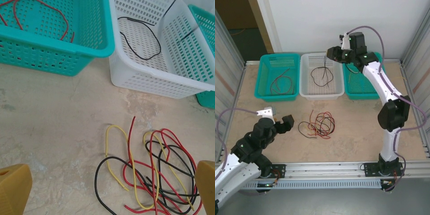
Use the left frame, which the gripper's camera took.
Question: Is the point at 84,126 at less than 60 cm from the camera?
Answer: yes

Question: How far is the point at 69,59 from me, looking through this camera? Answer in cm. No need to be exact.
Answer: Estimated at 28 cm.

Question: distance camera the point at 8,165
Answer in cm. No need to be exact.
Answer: Its depth is about 23 cm.

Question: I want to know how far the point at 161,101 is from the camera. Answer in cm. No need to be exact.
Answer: Maybe 42 cm.

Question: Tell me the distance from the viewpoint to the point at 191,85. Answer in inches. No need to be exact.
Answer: Around 12 in.

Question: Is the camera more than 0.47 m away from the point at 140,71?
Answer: no

